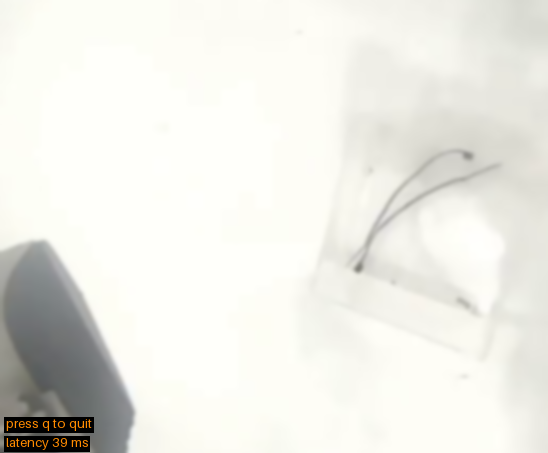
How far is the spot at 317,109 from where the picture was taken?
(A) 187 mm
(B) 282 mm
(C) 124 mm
B
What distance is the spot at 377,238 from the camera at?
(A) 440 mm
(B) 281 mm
B
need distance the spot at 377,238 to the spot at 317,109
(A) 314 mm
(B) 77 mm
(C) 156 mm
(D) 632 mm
B
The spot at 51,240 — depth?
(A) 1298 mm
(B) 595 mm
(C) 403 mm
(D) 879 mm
C
